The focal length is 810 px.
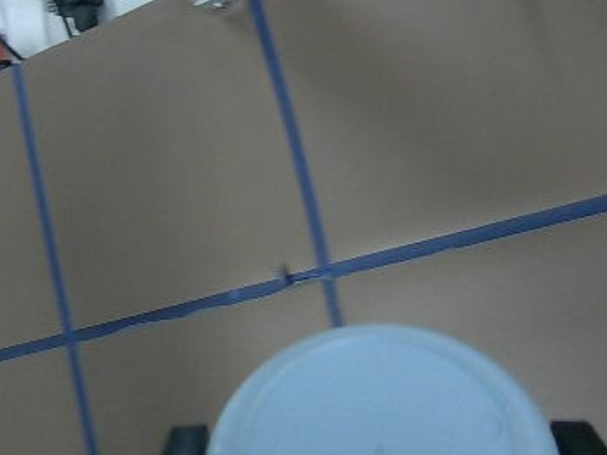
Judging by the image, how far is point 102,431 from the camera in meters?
0.67

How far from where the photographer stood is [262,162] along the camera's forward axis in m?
0.59

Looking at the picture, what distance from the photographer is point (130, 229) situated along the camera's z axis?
0.65 meters

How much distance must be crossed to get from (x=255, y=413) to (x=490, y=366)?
40mm

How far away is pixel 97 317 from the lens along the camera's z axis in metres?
0.67

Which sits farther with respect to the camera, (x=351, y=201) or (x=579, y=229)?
(x=351, y=201)

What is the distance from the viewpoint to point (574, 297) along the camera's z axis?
49.2 cm

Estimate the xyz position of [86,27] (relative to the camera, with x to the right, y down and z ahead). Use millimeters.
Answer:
(-196, -181, 727)

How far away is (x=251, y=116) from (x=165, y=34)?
0.10 metres

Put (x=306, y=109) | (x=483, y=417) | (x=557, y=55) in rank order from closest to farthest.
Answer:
(x=483, y=417)
(x=557, y=55)
(x=306, y=109)

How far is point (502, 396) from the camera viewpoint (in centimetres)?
13.2

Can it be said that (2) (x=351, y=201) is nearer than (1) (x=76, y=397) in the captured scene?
Yes

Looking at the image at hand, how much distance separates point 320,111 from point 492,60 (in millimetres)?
125

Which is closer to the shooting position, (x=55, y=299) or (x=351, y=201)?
(x=351, y=201)

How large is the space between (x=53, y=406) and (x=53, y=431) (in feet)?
0.07

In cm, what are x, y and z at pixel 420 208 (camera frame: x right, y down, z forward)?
(7.7, -1.3, 53.4)

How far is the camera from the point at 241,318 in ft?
1.98

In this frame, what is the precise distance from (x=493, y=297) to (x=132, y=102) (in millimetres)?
317

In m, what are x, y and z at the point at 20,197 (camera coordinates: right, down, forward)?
(-0.242, -0.026, 0.699)

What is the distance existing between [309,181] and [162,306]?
15.9 centimetres

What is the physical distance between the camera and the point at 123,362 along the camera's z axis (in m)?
0.66

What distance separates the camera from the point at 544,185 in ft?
1.63

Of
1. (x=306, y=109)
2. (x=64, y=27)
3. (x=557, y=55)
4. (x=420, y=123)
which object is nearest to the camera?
(x=557, y=55)
